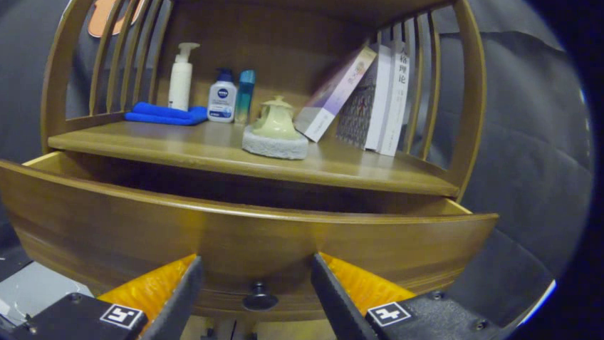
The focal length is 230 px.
The z-distance from the camera to the pale green lidded pot near (275, 130) is 236 millimeters.
The z-distance from the camera to the wooden countertop near (191, 150) is 208 millimeters.
The z-distance from the camera to the blue-and-white bottle near (222, 97) is 447 millimeters.
The z-distance from the camera to the folded blue cloth near (166, 113) is 343 millimeters.
